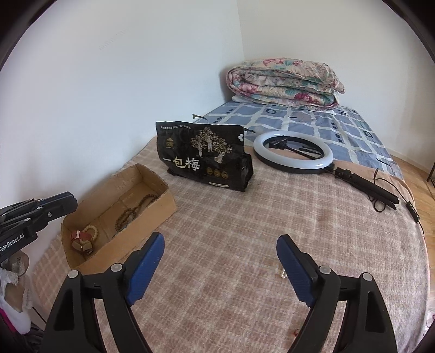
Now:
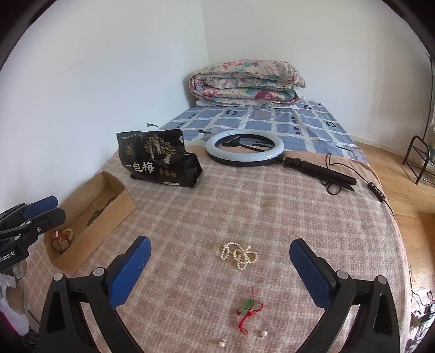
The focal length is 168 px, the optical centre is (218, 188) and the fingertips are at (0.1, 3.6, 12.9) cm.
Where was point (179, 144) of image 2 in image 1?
[237, 142]
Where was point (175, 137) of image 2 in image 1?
[233, 135]
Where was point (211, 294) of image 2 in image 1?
[269, 315]
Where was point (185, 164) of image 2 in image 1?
[241, 165]
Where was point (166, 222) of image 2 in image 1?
[216, 230]
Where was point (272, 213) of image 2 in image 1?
[329, 228]
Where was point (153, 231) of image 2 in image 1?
[200, 240]
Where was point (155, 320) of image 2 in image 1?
[202, 343]
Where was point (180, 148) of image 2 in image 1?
[237, 148]
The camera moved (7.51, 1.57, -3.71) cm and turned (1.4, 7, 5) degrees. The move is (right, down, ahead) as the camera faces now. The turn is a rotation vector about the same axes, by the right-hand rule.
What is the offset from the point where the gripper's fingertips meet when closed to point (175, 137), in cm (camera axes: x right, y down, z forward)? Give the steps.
Same point in image 1: (233, 135)
Lens distortion: too large to triangulate
Depth ≈ 33.6 cm
Right of the camera ≈ -9.2 cm
Down from the camera ≈ -10.8 cm
From the fingertips = (right, down, depth) - fingertips = (-9.2, -10.8, 33.6) - (0.1, 3.6, 12.9) = (-9.3, -14.4, 20.7) cm
Between the fingers? no
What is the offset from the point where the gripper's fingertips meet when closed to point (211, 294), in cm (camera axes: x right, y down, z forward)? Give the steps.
Same point in image 1: (269, 315)
Lens distortion: too large to triangulate
Depth ≈ 21.5 cm
Right of the camera ≈ -1.1 cm
Down from the camera ≈ 15.8 cm
From the fingertips = (right, down, depth) - fingertips = (-1.1, 15.8, 21.5) - (0.1, 3.6, 12.9) = (-1.2, 12.2, 8.6) cm
Between the fingers? no
